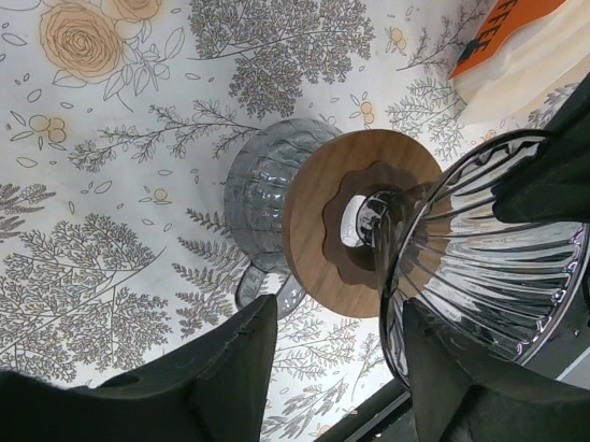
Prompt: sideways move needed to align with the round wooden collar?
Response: Right 7 mm.

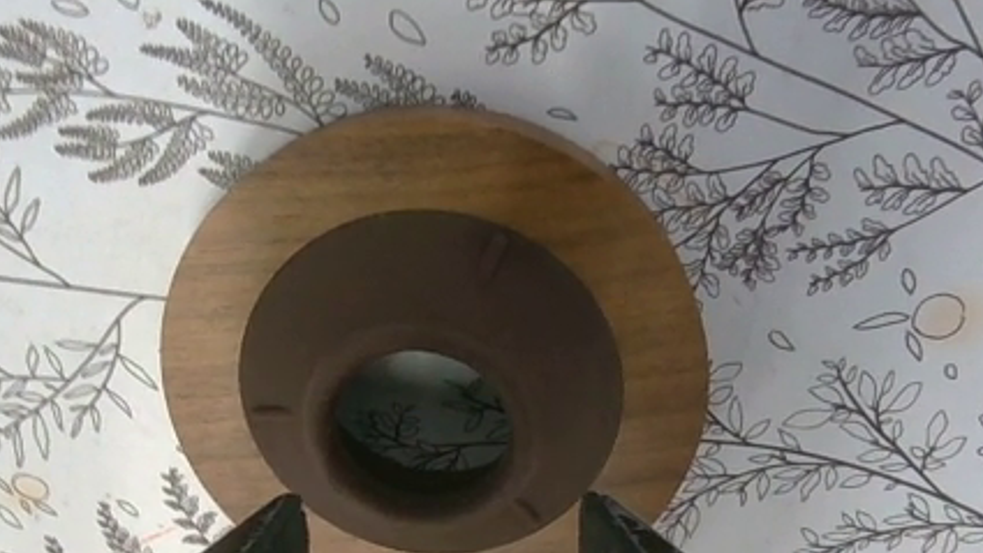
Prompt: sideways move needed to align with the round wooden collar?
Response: Right 7 mm.

